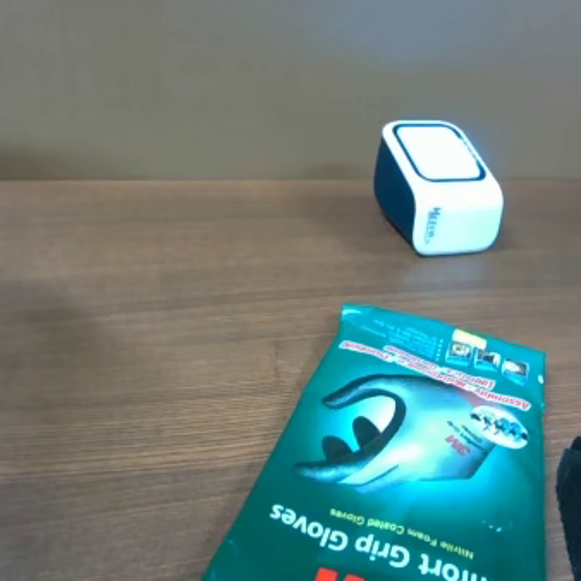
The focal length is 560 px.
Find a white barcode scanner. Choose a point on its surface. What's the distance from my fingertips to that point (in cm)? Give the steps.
Where the fingertips would meet: pixel (272, 470), depth ≈ 9.5 cm
White barcode scanner: pixel (437, 188), depth ≈ 47.9 cm
Forward = object depth − fingertip depth = 47.9 − 9.5 = 38.4 cm
Right of the fingertips ≈ 13.7 cm
Down from the fingertips ≈ -10.7 cm
Distance = √(forward² + right² + down²) = √(38.4² + 13.7² + (-10.7)²) = 42.2 cm
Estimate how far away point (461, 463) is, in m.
0.27
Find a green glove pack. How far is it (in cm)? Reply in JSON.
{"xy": [396, 497], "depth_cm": 25.9}
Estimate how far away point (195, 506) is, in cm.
27.1
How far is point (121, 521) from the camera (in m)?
0.26
